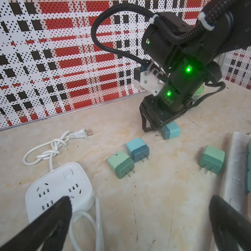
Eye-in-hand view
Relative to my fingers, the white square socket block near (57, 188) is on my left.
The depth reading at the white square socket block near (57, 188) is 10 inches.
